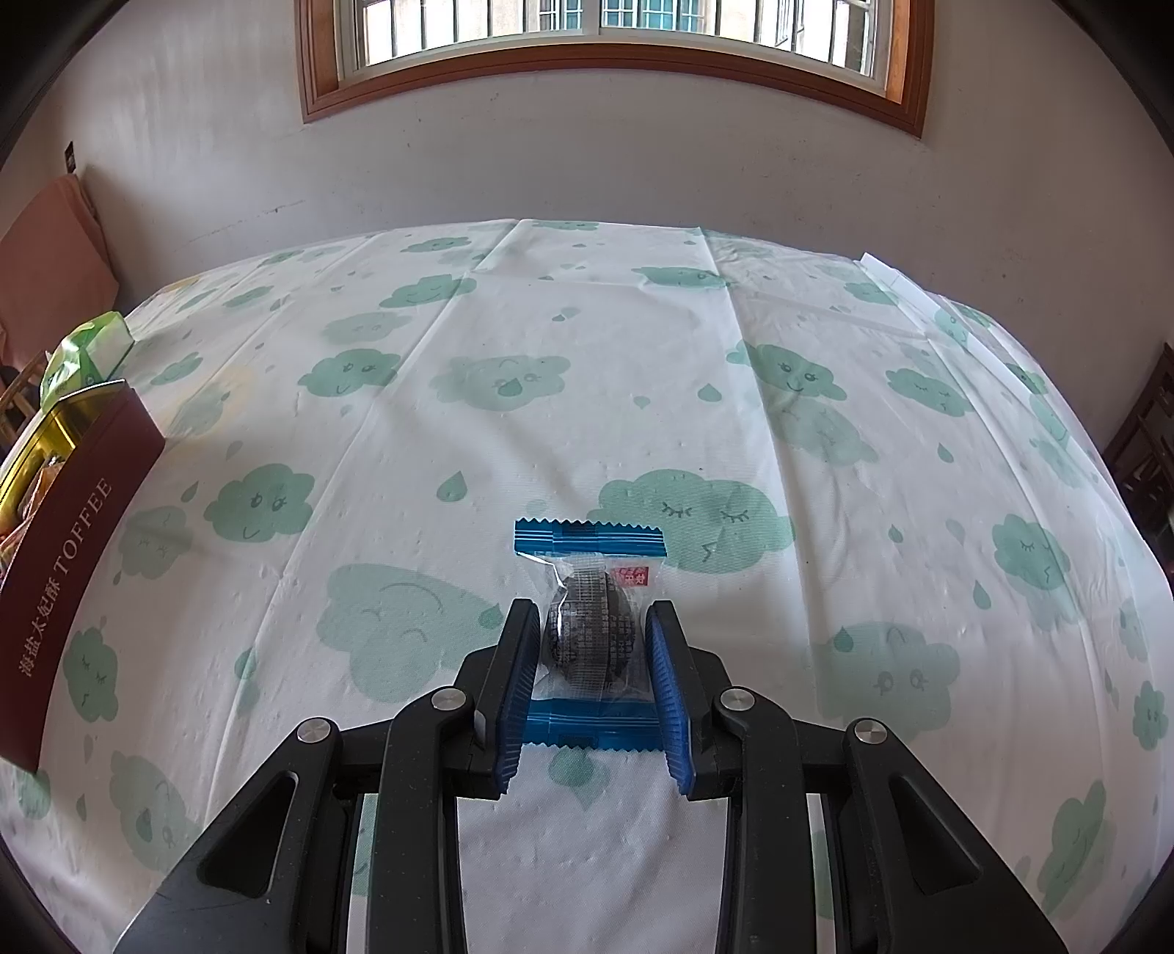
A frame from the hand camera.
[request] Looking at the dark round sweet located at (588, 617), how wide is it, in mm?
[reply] 25 mm
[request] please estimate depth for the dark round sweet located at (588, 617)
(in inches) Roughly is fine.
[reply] 4 in
